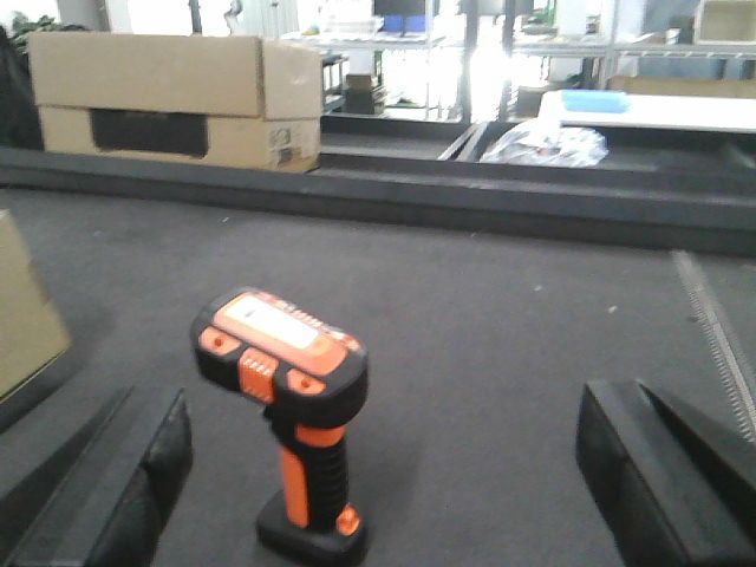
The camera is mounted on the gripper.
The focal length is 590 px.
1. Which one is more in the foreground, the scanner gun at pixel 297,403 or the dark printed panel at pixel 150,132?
The scanner gun
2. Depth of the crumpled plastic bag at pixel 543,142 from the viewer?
Approximately 156.2 cm
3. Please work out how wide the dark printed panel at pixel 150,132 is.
Approximately 7.0 cm
